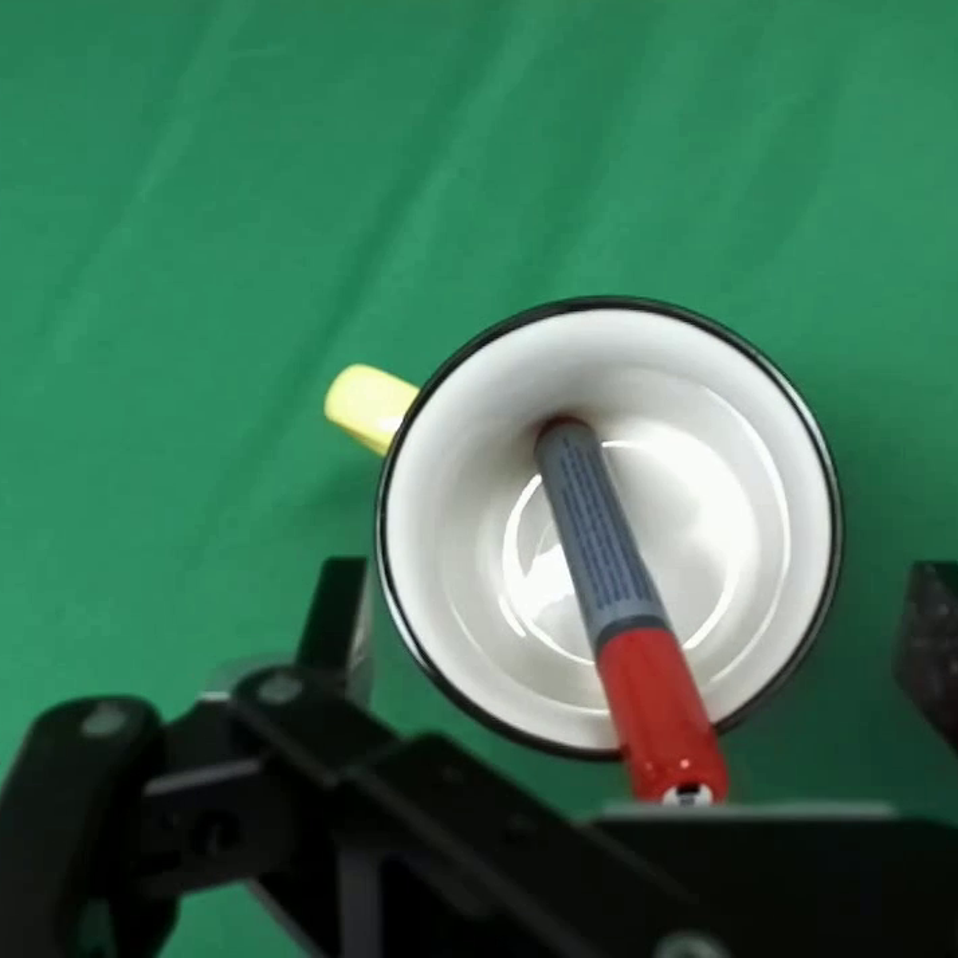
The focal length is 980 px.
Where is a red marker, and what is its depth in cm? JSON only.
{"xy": [660, 705], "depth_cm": 16.8}
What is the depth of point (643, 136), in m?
0.306
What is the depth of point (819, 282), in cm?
28.7
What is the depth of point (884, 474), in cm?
27.5
